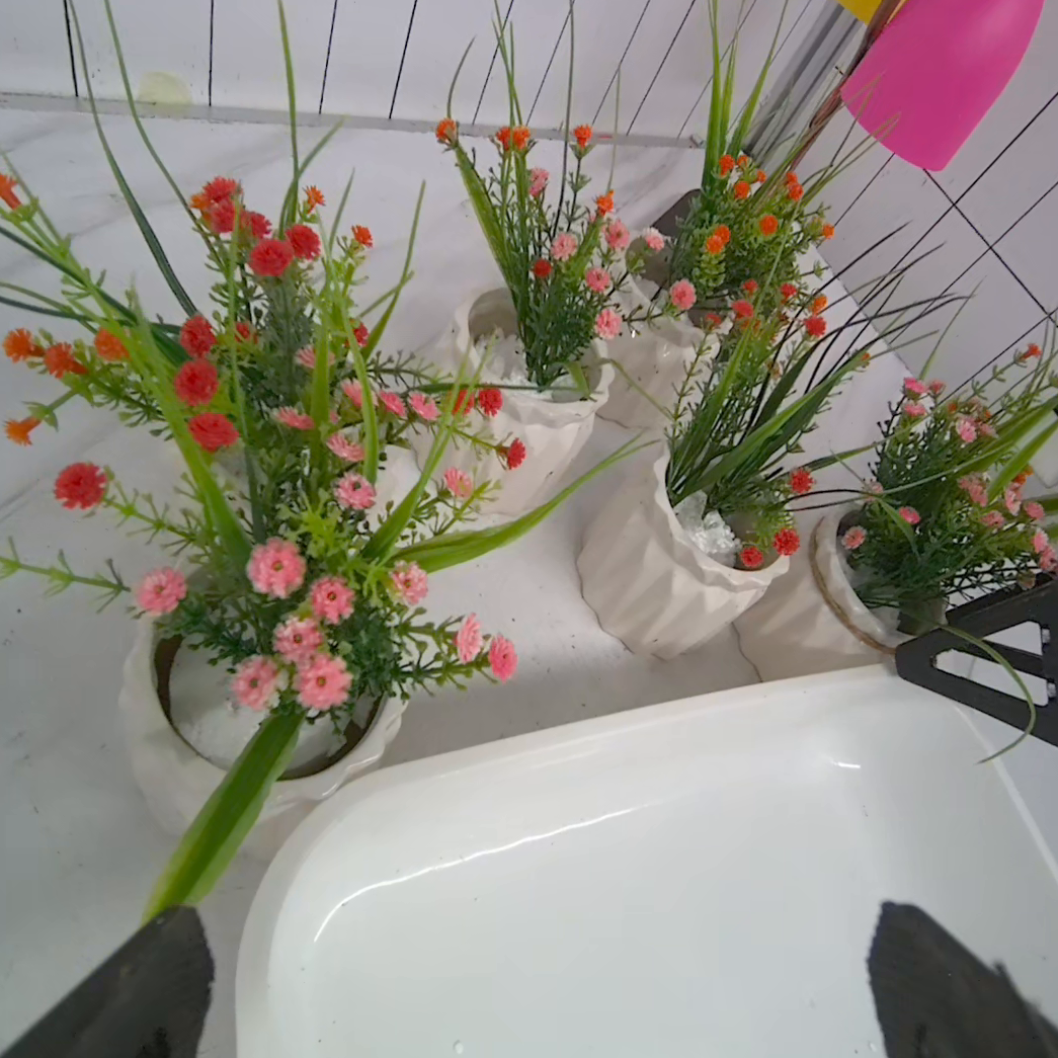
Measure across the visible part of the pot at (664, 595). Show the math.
True size ≈ 8.2 cm
Opposite edges: (602, 508), (728, 623)
Size in pixels = √((728 − 602)² + (623 − 508)²) = 171 px
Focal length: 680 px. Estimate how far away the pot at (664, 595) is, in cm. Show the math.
Distance from the camera = focal length × true size / size in pixels = 680 × 8.2 / 171 = 32.6 cm
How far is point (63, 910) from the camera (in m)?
0.225
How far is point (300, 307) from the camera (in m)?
0.183
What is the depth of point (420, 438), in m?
0.221
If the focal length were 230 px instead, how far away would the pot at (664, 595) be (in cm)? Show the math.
Distance from the camera = focal length × true size / size in pixels = 230 × 8.2 / 171 = 11.0 cm
